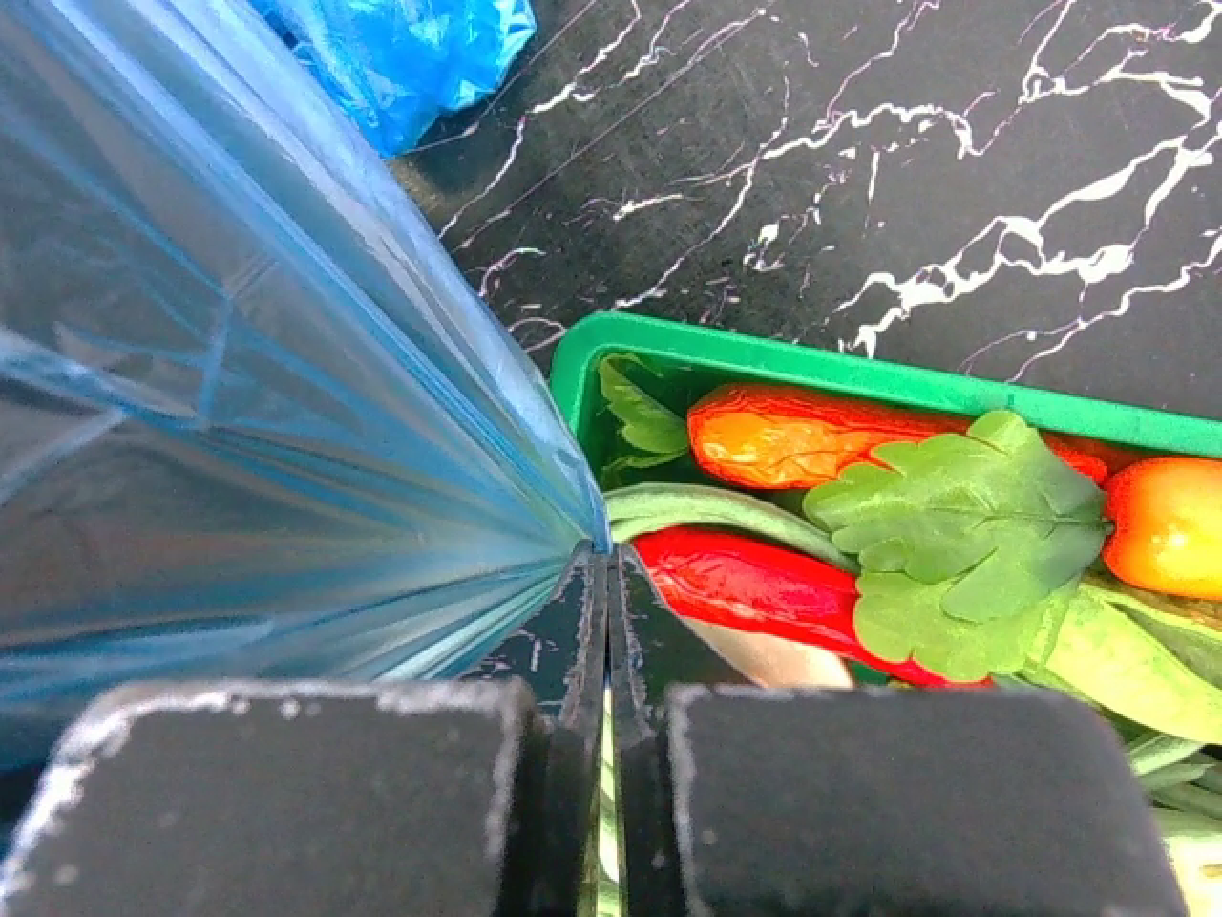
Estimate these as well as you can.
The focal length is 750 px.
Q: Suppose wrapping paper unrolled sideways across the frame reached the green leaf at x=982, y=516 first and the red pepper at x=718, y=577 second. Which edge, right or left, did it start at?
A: Right
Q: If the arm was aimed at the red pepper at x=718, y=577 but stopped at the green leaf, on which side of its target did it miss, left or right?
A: Right
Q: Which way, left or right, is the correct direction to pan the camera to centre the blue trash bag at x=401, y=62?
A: Left
